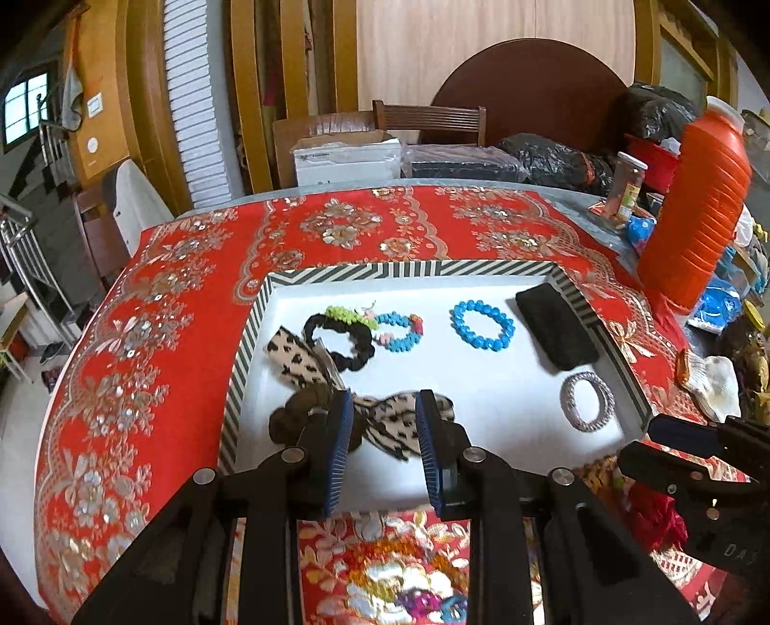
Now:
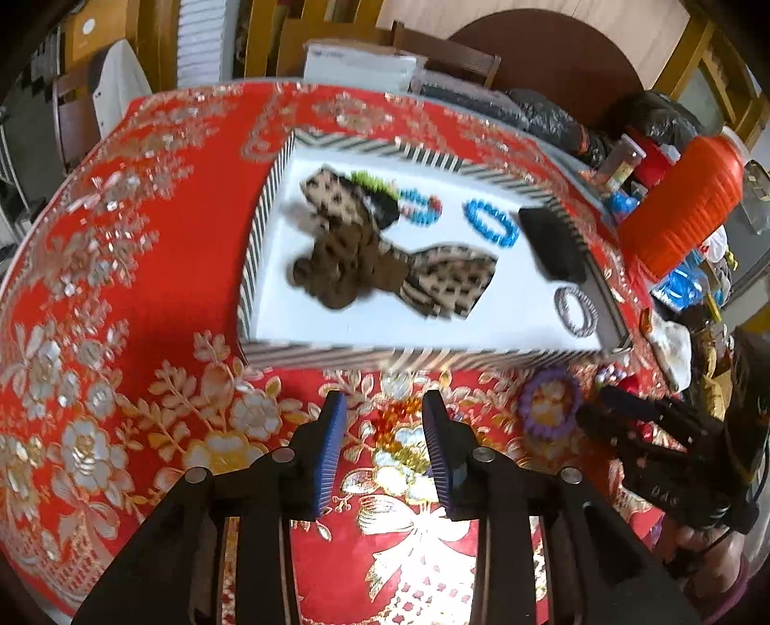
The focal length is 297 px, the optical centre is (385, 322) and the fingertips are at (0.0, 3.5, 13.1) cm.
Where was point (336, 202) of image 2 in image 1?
[296, 362]
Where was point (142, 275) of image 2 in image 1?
[157, 425]
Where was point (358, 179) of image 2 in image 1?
[333, 314]
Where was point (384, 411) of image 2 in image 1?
[356, 552]
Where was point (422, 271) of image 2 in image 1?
[386, 419]
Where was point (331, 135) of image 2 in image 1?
[304, 270]
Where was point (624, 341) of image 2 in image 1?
[646, 420]
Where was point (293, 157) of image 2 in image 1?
[275, 298]
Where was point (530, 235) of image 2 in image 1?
[529, 322]
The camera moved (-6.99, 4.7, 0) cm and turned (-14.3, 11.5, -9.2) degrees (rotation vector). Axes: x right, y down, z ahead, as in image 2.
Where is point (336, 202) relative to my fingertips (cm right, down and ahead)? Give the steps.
In image 1: (296, 362)
Lens distortion: small
Without the rotation = (296, 362) rotated by (14.3, -11.5, 9.2) degrees = (226, 266)
Disparity in x = 226 − 336 = -110 px
Pixels from centre = 226 − 385 = -159 px
Depth = (focal length × move right − pixels from centre × move ahead) / disparity = (297 × (-6.99) − (-159) × 0) / (-110) = (-2076.03 − 0) / (-110) = -2076.03 / (-110) = 18.9 cm
Right of the camera ≈ -3.4 cm
Down from the camera ≈ -8.3 cm
From the fingertips = (right, down, depth) − fingertips = (-3.4, -8.3, 18.9) − (0.0, 3.5, 13.1) = (-3.4, -11.8, 5.8) cm
Between the fingers? no
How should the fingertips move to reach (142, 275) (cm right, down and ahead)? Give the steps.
In image 1: (157, 425)
Lens distortion: too large to triangulate
Estimated depth ≈ 16.5 cm
Right of the camera ≈ -18.3 cm
Down from the camera ≈ -3.6 cm
From the fingertips = (right, down, depth) − fingertips = (-18.3, -3.6, 16.5) − (0.0, 3.5, 13.1) = (-18.3, -7.1, 3.4) cm
Between the fingers? no
